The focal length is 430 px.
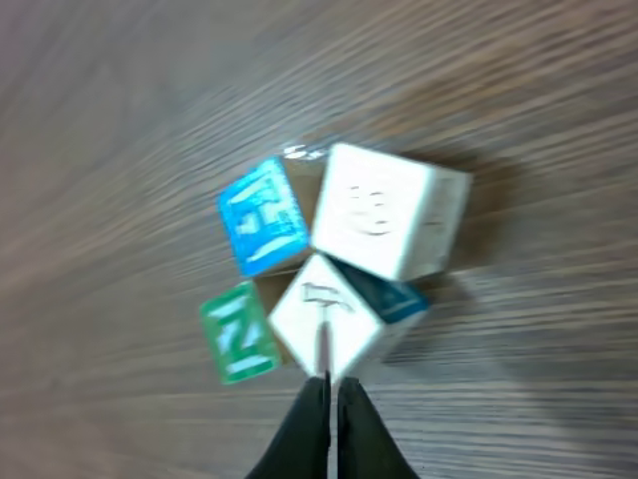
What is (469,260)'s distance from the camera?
126mm

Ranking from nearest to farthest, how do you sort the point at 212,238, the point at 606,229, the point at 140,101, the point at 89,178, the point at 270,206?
1. the point at 606,229
2. the point at 270,206
3. the point at 212,238
4. the point at 140,101
5. the point at 89,178

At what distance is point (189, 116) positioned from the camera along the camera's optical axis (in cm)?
20.1

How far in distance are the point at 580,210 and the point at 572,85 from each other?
0.032m

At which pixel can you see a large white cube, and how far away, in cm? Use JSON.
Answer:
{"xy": [376, 210], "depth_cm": 11.0}

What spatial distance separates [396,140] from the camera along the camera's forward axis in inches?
5.42

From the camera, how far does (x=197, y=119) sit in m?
0.198

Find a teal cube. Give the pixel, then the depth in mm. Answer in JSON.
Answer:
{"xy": [394, 301], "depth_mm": 124}

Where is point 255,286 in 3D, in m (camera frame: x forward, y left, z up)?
(0.140, 0.020, -0.015)

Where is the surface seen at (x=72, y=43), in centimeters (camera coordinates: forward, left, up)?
(26.6, 15.0, 12.0)

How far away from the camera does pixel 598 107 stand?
0.104m

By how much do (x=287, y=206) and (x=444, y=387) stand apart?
7.4 centimetres

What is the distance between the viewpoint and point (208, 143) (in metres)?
0.194

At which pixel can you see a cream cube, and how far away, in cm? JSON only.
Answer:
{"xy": [328, 318], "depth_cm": 12.1}

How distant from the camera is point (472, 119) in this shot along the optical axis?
0.403 ft

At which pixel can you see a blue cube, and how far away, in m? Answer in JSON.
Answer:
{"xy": [263, 217], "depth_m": 0.134}

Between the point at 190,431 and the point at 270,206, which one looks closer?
the point at 270,206

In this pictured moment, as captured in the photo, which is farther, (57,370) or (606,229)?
(57,370)

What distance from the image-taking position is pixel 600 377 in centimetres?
10.7

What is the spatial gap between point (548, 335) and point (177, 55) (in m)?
0.193

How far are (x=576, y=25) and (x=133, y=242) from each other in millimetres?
218
